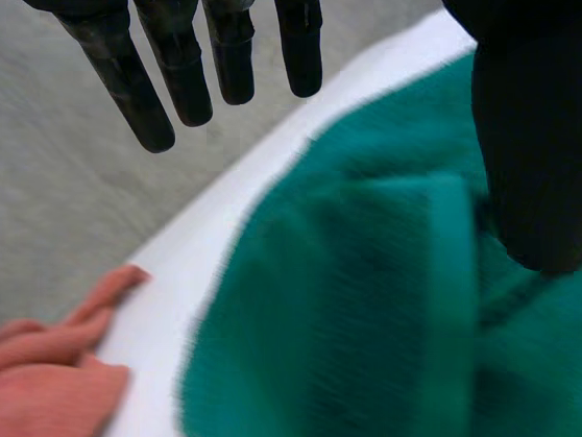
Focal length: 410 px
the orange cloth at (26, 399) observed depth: 284 mm.
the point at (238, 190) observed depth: 605 mm.
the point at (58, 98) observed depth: 625 mm.
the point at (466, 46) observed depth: 509 mm.
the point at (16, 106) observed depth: 597 mm.
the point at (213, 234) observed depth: 506 mm.
